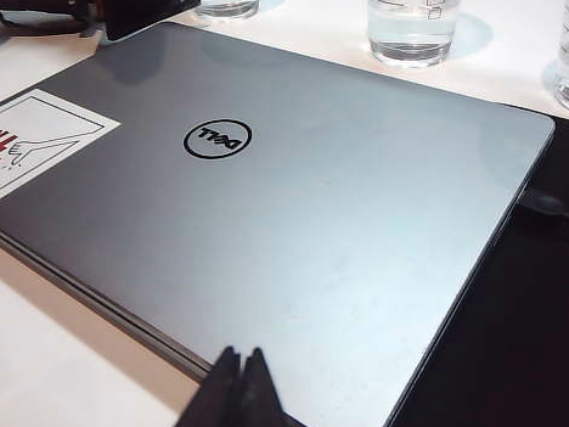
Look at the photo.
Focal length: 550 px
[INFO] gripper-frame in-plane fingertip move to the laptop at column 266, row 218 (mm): left 9 and down 82
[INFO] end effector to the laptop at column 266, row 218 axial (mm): 148
